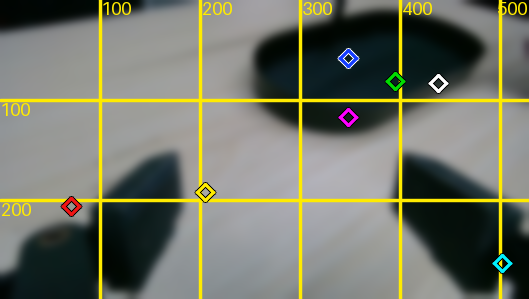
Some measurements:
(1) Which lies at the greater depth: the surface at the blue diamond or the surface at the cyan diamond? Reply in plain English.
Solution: Farther: the surface at the blue diamond
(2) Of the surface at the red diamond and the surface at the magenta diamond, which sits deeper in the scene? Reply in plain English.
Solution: I think the surface at the magenta diamond.
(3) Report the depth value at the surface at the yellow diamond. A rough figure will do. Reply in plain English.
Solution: I'd estimate 19 cm.
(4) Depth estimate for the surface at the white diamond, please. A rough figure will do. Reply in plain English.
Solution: The depth is 26 cm.
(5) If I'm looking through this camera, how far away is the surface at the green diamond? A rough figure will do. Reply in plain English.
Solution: Depth: 30 cm.
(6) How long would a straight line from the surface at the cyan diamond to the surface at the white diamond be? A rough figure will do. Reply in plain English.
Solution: My estimate is 24 cm.
